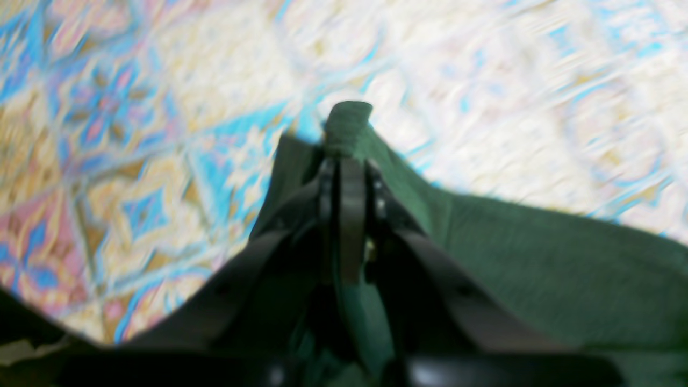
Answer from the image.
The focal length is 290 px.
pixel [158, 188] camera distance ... 212 mm
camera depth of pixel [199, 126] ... 220 mm
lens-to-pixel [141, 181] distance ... 213 mm
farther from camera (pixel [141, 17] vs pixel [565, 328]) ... Pixel [141, 17]
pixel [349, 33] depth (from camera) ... 238 mm
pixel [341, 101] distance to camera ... 228 mm
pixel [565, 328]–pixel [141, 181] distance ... 316 mm
